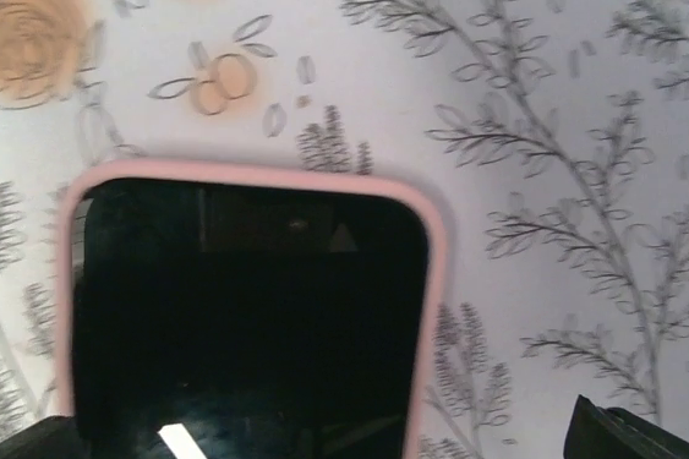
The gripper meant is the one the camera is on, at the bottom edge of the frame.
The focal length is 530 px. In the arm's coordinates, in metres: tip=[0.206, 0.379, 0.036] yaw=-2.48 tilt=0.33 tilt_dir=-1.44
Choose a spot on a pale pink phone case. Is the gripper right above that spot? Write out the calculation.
Pale pink phone case: pixel (193, 171)
Spot straight below the gripper: (320, 385)
Error right in the image ≈ -0.025 m
Error up in the image ≈ 0.049 m
Image right, in the arm's axes = (cos(yaw), sin(yaw)) = (cos(-2.48), sin(-2.48)) = (-0.789, -0.614)
Image up, in the arm's axes = (-sin(yaw), cos(yaw)) = (0.614, -0.789)
Move = error right × image right + error up × image up = -0.025 × (-0.789, -0.614) + 0.049 × (0.614, -0.789) = (0.050, -0.023) m
Goal = tip + move = (0.206, 0.379) + (0.050, -0.023) = (0.256, 0.356) m
Distance to move = √(0.050² + (-0.023)²) = 0.055 m
Lined up (within 0.02 m)? 0.055 ≥ 0.02, so no
